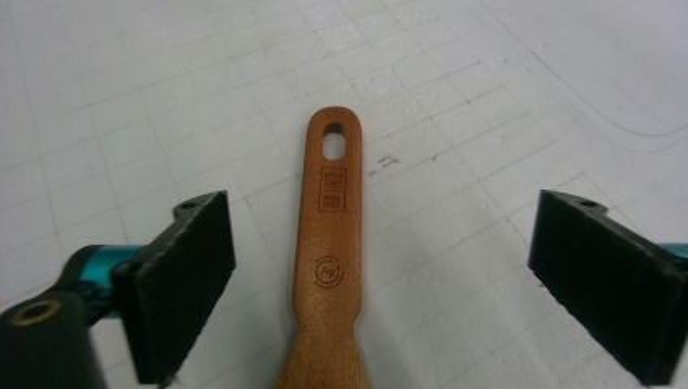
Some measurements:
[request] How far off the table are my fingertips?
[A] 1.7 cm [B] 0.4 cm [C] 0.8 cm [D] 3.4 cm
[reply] [D] 3.4 cm
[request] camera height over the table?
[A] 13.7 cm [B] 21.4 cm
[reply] [A] 13.7 cm
